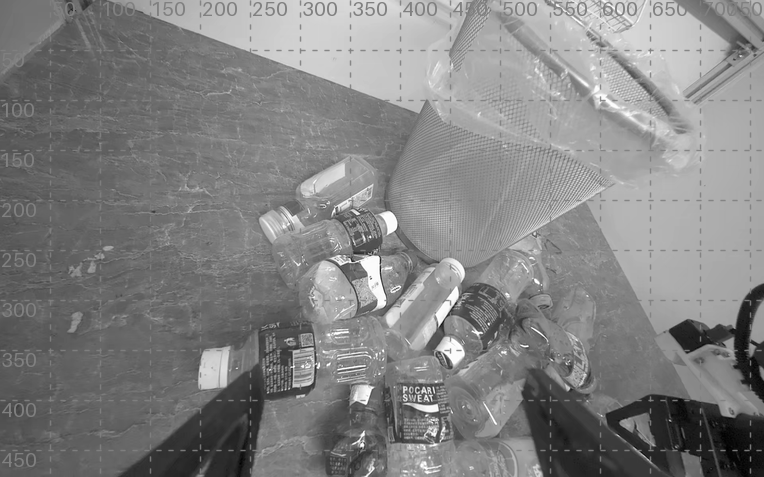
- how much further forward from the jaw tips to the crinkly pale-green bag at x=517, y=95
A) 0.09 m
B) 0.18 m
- B)
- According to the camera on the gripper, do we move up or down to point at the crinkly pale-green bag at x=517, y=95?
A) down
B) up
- B)
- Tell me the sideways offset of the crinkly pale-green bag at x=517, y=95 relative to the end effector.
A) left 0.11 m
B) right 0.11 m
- B)
